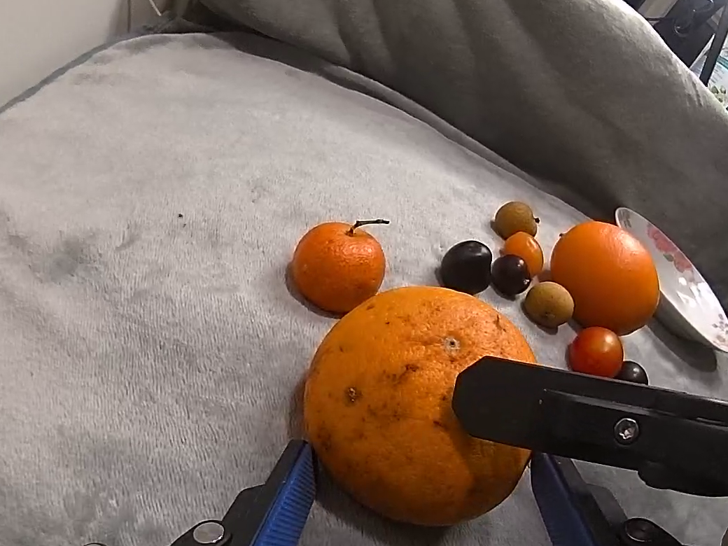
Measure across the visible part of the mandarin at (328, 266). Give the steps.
Physical size: about 3.8 cm
Opposite edges: (288, 264), (385, 269)
Size in pixels = sqrt((385 - 288)^2 + (269 - 264)^2) = 97 px
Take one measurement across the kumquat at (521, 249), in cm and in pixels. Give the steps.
Physical size: about 2.8 cm
Opposite edges: (507, 238), (542, 266)
Size in pixels = sqrt((542 - 507)^2 + (266 - 238)^2) = 45 px
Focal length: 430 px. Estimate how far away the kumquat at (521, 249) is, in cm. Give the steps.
Distance from the camera = focal length * physical size / size in pixels = 430 * 2.8 / 45 = 26.8 cm
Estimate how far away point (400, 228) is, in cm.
22.4
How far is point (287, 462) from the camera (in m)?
0.10
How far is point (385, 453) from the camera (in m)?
0.10
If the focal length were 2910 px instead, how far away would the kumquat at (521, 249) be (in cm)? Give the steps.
Distance from the camera = focal length * physical size / size in pixels = 2910 * 2.8 / 45 = 181.1 cm
